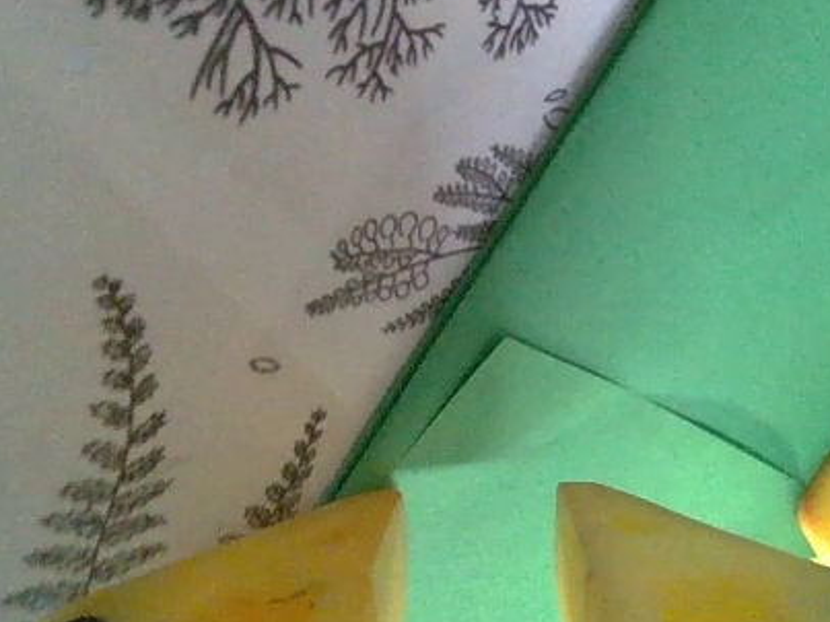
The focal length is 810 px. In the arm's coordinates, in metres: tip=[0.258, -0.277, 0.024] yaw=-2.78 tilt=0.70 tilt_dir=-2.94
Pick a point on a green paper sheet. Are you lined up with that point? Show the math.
Green paper sheet: pixel (530, 425)
Where the gripper would land if lowered straight down: (451, 495)
Gap right in the image ≈ 0.012 m
Gap up in the image ≈ 0.006 m
Image right, in the arm's axes = (cos(yaw), sin(yaw)) = (cos(-2.78), sin(-2.78)) = (-0.935, -0.354)
Image up, in the arm's axes = (-sin(yaw), cos(yaw)) = (0.354, -0.935)
Move = gap right * image right + gap up * image up = 0.012 * (-0.935, -0.354) + 0.006 * (0.354, -0.935) = (-0.009, -0.010) m
Goal = tip + move = (0.258, -0.277) + (-0.009, -0.010) = (0.249, -0.287) m
Distance to move = sqrt((-0.009)^2 + (-0.010)^2) = 0.013 m
Lined up (within 0.02 m)? 0.013 < 0.02, so yes
